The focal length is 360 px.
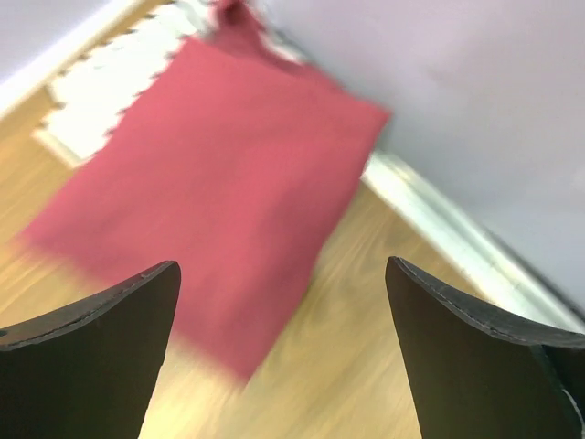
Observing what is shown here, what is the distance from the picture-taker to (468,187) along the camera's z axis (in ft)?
0.821

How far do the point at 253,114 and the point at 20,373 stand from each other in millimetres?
235

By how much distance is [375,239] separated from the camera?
27.5 centimetres

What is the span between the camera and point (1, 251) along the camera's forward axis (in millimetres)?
279

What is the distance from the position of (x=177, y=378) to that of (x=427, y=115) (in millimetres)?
250

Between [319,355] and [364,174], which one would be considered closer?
[319,355]

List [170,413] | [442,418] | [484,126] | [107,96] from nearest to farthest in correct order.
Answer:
[442,418], [484,126], [170,413], [107,96]

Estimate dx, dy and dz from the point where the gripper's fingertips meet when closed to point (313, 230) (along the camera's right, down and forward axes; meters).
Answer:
(0.019, -0.012, 0.126)

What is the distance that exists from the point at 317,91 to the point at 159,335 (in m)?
0.218

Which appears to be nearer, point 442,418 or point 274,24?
point 442,418

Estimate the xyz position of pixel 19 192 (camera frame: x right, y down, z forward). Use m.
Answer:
(-0.221, -0.024, 0.288)

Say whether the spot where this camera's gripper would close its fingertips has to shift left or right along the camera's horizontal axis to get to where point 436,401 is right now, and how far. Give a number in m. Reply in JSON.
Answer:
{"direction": "right", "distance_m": 0.044}

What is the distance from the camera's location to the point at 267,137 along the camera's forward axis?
26.9 centimetres

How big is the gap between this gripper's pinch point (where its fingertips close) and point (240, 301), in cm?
13.0

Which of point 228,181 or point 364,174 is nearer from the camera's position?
point 228,181

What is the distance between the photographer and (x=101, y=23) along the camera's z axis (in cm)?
31.5

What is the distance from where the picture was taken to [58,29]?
29.9 centimetres

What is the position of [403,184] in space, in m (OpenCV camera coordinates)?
(0.086, -0.030, 0.283)

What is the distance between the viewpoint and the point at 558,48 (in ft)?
0.453

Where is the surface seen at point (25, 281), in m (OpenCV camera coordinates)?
(-0.207, 0.046, 0.275)

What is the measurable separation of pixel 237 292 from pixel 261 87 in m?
0.156

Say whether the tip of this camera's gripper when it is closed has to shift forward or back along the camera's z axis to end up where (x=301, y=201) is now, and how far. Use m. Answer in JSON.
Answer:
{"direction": "forward", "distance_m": 0.115}

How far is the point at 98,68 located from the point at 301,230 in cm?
20.6

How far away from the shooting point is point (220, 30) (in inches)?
11.29

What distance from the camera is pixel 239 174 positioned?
0.866 ft

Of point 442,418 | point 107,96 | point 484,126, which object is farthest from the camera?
point 107,96

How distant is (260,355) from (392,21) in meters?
0.230
